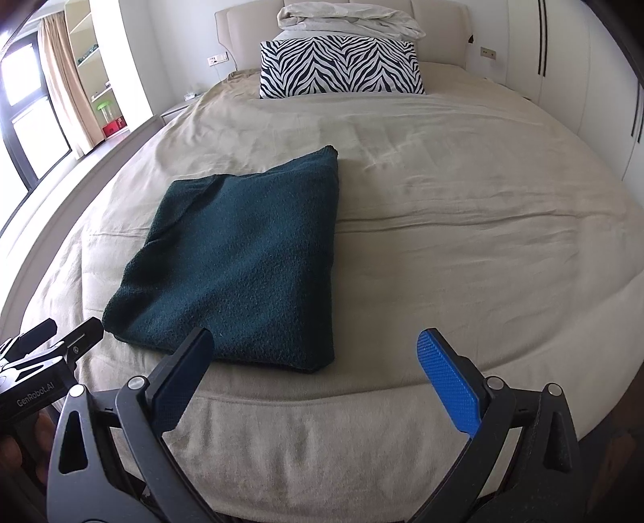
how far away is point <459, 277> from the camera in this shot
25.3 centimetres.
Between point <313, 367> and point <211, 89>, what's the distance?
181.2 centimetres or so.
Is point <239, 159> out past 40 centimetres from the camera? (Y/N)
Y
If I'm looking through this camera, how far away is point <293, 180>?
I'd say 32.1 centimetres.
